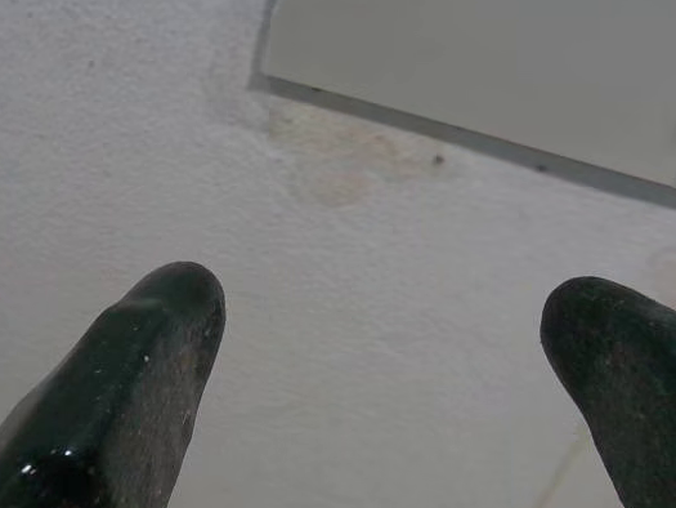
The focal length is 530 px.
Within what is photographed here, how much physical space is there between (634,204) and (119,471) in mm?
278

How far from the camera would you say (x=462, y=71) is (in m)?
0.226

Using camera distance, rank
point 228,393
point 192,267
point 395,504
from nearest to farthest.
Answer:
point 192,267, point 228,393, point 395,504

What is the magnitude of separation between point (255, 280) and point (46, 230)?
10.5 centimetres

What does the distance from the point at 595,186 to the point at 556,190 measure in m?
0.020

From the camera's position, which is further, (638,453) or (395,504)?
(395,504)

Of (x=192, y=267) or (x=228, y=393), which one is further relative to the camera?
(x=228, y=393)

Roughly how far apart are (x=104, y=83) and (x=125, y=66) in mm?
12

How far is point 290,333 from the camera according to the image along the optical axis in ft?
0.991

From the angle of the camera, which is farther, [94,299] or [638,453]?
[94,299]

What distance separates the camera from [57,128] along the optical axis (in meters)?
0.234

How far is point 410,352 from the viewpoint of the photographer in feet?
1.033

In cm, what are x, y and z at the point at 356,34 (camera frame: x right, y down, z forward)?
(0.8, -9.1, 21.6)

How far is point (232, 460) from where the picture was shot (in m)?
0.359

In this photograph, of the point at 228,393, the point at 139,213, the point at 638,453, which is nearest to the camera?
the point at 638,453

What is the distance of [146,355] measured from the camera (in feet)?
0.228

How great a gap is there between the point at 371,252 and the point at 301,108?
0.083 m

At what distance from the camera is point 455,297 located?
0.294 meters

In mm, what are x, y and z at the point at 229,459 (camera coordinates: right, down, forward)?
(-73, 140, 358)

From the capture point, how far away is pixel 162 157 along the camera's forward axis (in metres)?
0.243

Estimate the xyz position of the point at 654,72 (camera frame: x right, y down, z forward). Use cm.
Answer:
(14.2, -8.1, 22.8)

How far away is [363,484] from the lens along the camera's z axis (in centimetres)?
38.0

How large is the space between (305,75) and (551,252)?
161mm
